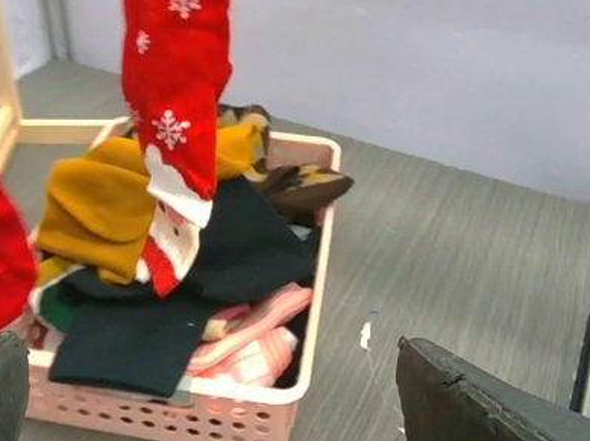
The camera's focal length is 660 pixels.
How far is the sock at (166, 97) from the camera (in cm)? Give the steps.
Physical size ≈ 4.8 cm
Edges: (127, 99), (219, 95)
Size in pixels = sqrt((219 - 127)^2 + (99 - 95)^2) = 92 px
Distance = focal length * physical size / size in pixels = 660 * 4.8 / 92 = 34.4 cm
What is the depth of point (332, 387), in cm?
47.4
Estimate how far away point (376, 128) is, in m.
0.756
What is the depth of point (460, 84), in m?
0.684
